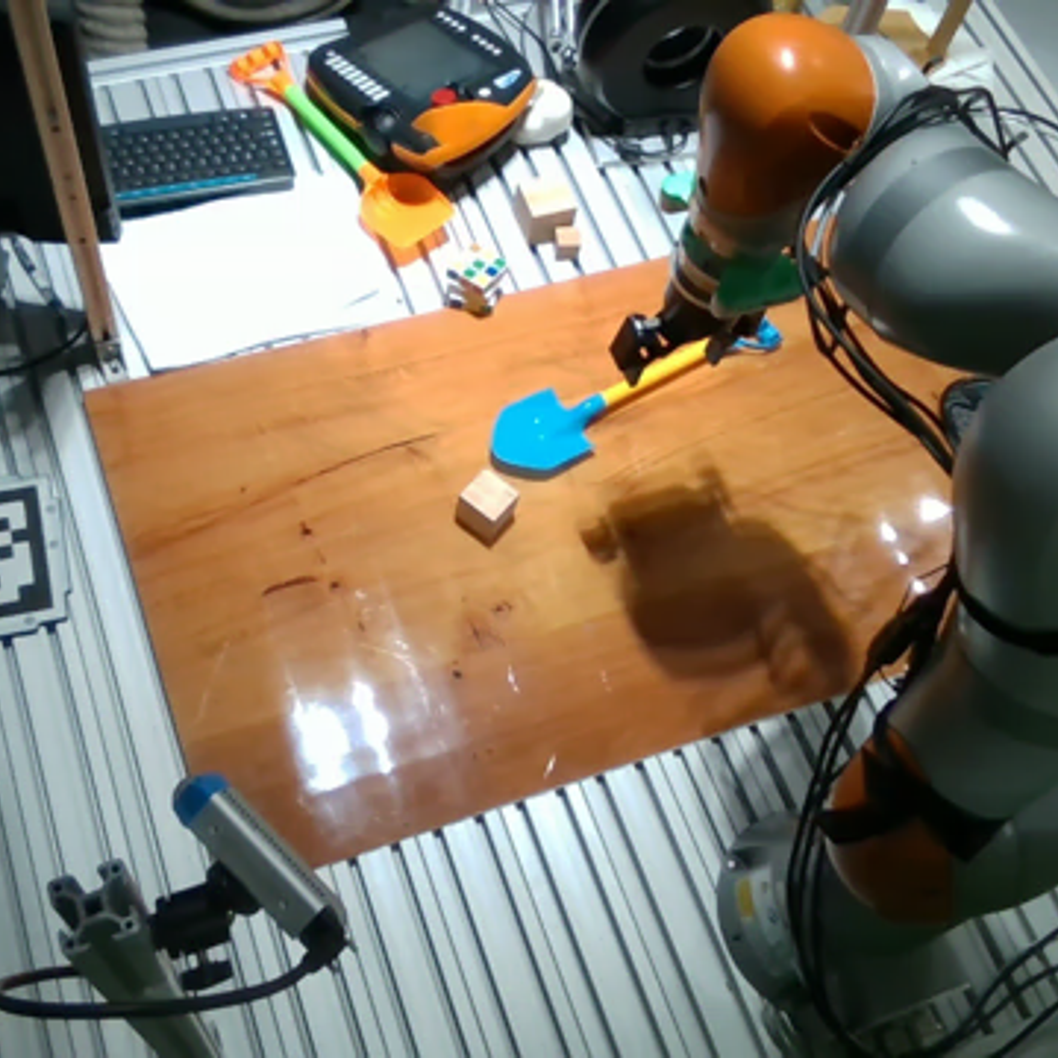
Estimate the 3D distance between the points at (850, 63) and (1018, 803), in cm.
53.1
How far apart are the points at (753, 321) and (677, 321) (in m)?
0.097
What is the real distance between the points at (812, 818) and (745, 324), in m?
0.514
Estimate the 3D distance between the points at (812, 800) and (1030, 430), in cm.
40.3
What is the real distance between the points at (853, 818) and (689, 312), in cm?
47.8
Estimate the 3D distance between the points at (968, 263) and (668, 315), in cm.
43.4
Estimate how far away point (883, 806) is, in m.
0.941
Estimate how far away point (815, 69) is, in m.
0.940
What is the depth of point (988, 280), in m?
0.815
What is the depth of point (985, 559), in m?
0.766
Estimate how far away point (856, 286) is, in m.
0.887
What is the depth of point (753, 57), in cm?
95.1
